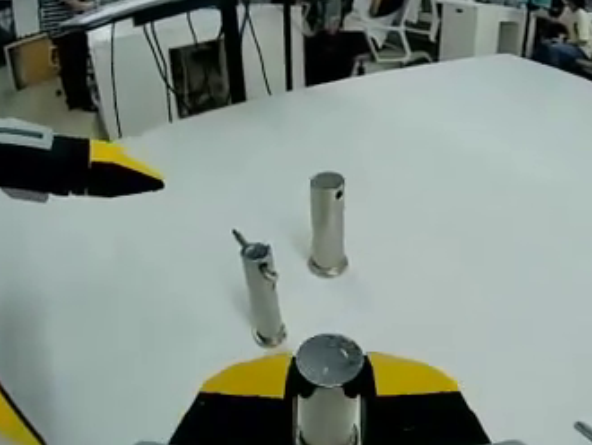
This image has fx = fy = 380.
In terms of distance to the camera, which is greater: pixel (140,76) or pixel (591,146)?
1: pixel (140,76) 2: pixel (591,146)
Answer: 1
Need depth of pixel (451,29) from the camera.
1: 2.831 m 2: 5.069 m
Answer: 1
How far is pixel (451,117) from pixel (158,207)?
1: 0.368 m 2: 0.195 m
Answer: 1
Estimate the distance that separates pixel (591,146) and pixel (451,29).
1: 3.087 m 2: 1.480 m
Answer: 1
